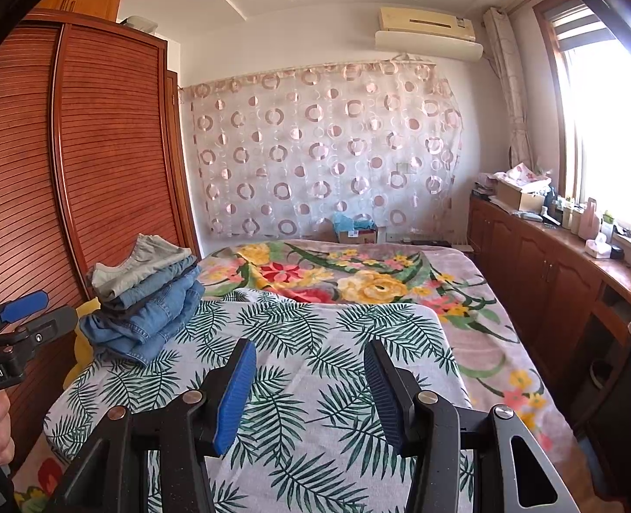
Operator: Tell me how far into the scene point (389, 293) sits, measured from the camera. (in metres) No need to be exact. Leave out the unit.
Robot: 1.07
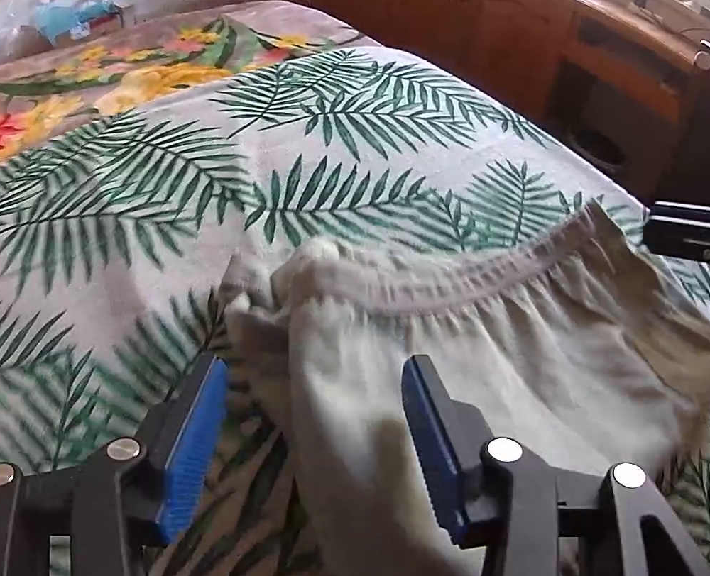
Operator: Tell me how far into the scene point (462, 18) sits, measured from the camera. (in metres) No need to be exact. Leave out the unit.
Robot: 1.19
